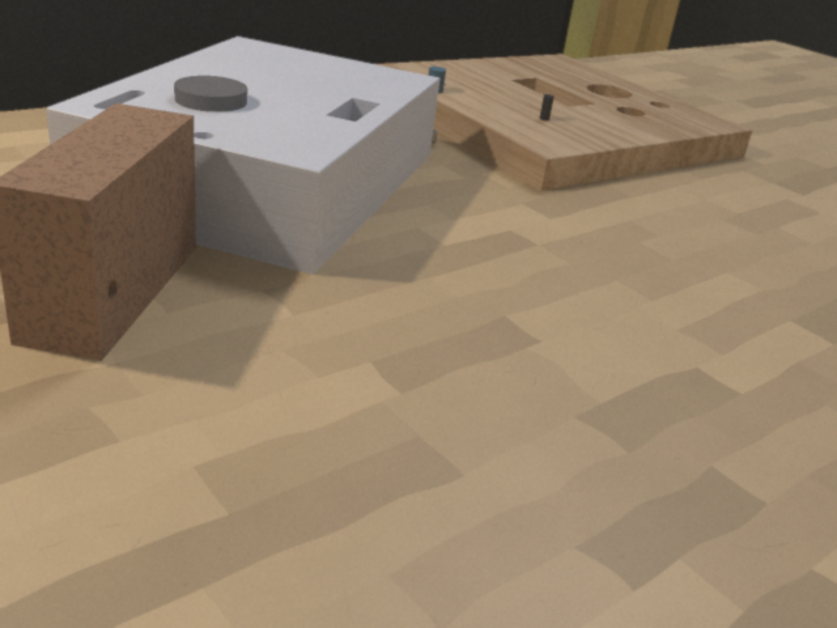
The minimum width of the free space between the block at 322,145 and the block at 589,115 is 3 centimeters.
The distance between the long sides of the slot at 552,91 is 3 centimeters.
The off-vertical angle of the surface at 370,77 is 90 deg.
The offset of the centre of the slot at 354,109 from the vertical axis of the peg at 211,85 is 7 centimeters.
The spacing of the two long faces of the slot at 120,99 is 1 centimeter.
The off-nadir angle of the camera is 60 deg.
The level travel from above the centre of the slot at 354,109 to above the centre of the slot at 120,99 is 12 centimeters.
